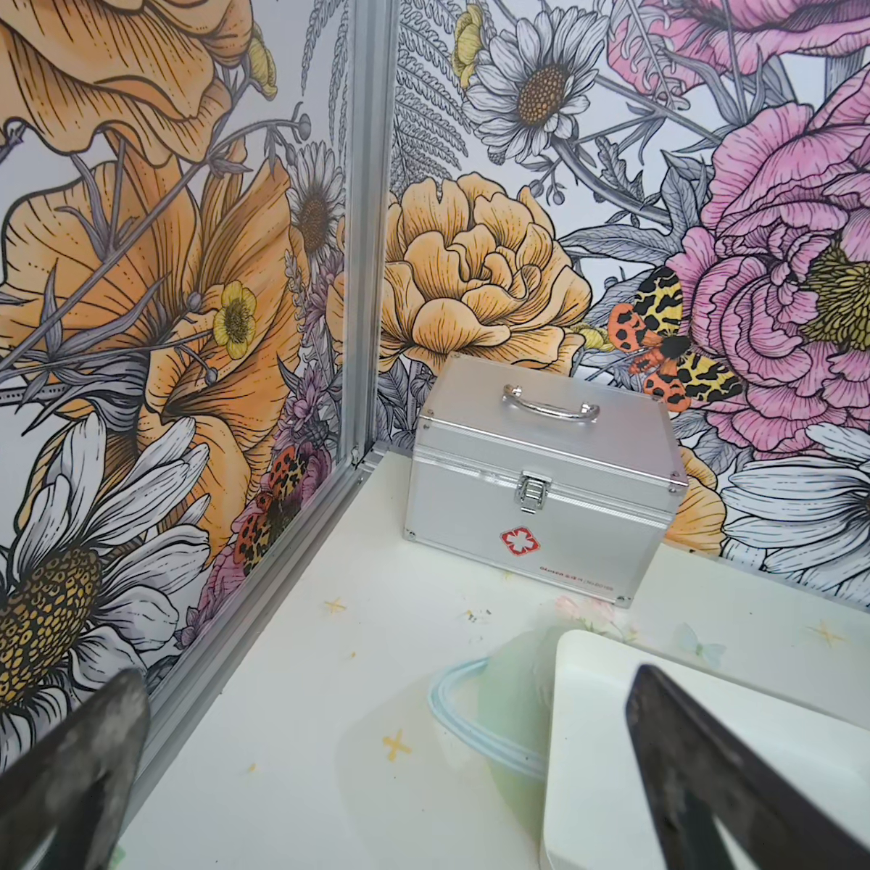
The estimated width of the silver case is twenty-five centimetres.
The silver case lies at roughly forty-five centimetres from the camera.
